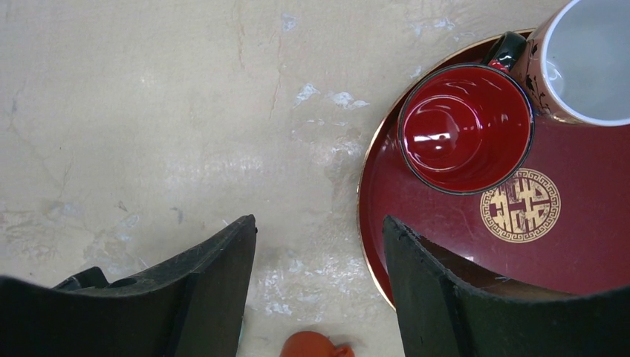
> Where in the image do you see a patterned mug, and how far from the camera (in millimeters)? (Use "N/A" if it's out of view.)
594,59, 228 millimetres
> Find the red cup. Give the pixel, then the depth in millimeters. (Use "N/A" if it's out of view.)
466,126, 293 millimetres
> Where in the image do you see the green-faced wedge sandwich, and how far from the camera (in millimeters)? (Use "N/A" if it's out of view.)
N/A
